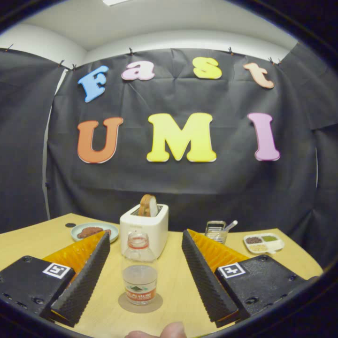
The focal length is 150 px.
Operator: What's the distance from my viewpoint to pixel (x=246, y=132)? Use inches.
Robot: From the viewpoint of this photo, pixel (x=246, y=132) is 26.9 inches away.
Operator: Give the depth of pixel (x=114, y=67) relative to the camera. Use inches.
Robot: Along the camera's viewing axis, pixel (x=114, y=67) is 36.6 inches out.
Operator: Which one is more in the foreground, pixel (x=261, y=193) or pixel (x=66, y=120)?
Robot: Measured from the camera, the closer of pixel (x=261, y=193) and pixel (x=66, y=120) is pixel (x=261, y=193).
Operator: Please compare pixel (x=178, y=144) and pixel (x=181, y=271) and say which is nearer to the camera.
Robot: In the depth comparison of pixel (x=178, y=144) and pixel (x=181, y=271), the closer one is pixel (x=181, y=271).
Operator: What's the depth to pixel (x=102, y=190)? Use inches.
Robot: The camera sees pixel (x=102, y=190) at a depth of 31.1 inches.
